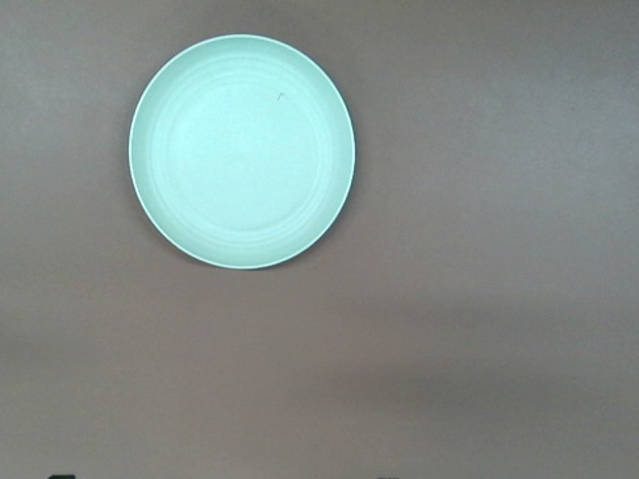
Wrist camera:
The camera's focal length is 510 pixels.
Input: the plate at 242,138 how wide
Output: 22.9 centimeters
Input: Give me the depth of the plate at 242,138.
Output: 52.5 centimeters
